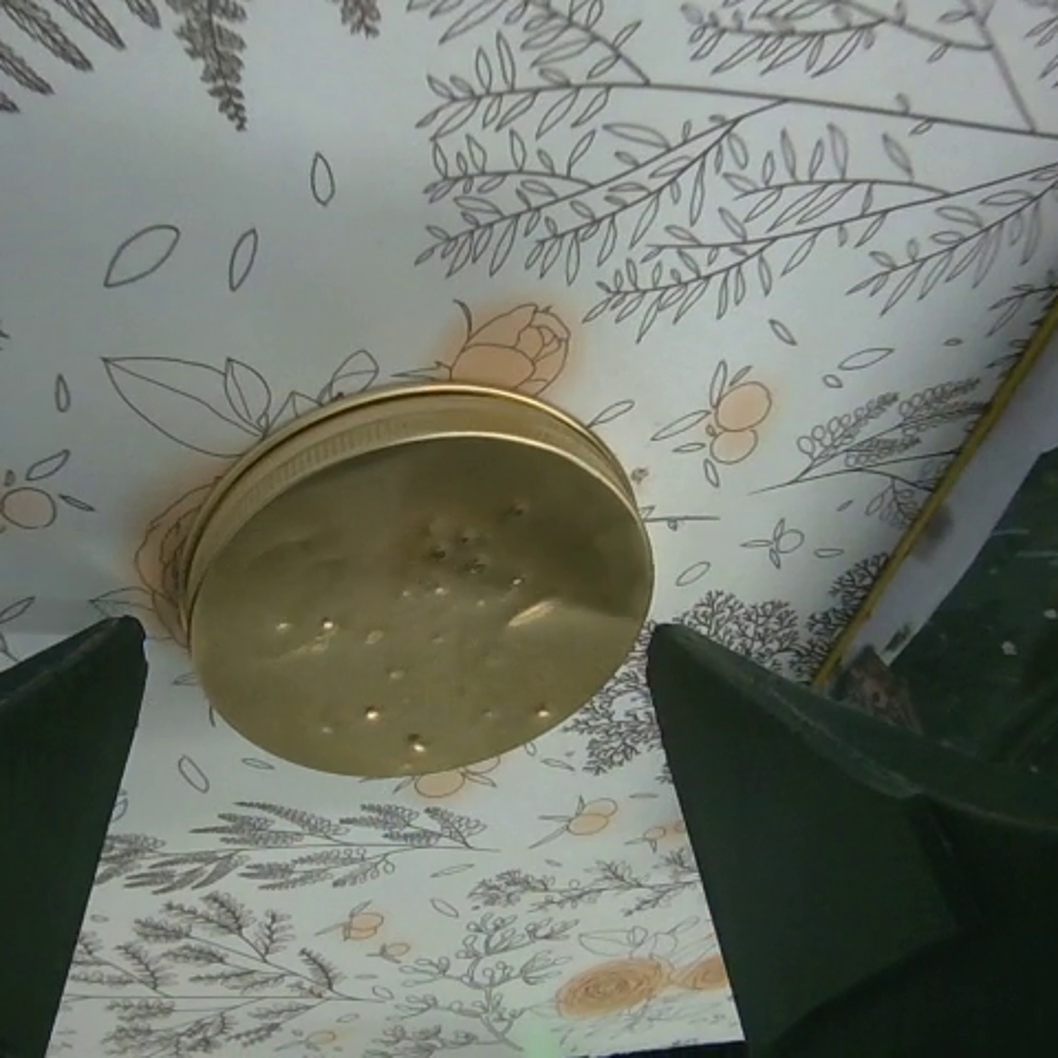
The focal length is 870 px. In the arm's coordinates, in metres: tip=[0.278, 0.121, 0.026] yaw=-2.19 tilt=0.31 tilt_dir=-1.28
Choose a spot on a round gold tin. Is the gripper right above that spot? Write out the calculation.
Round gold tin: at (417, 578)
Going straight down, the gripper lands at: (395, 641)
Error right in the image: about 0.003 m
Error up in the image: about 0.015 m
Image right, in the arm's axes = (cos(yaw), sin(yaw)) = (cos(-2.19), sin(-2.19)) = (-0.580, -0.814)
Image up, in the arm's axes = (-sin(yaw), cos(yaw)) = (0.814, -0.580)
Move = error right * image right + error up * image up = 0.003 * (-0.580, -0.814) + 0.015 * (0.814, -0.580) = (0.010, -0.011) m
New position = tip + move = (0.278, 0.121) + (0.010, -0.011) = (0.288, 0.110) m
Distance to move = sqrt(0.010^2 + (-0.011)^2) = 0.015 m
Lined up (within 0.02 m)? 0.015 < 0.02, so yes
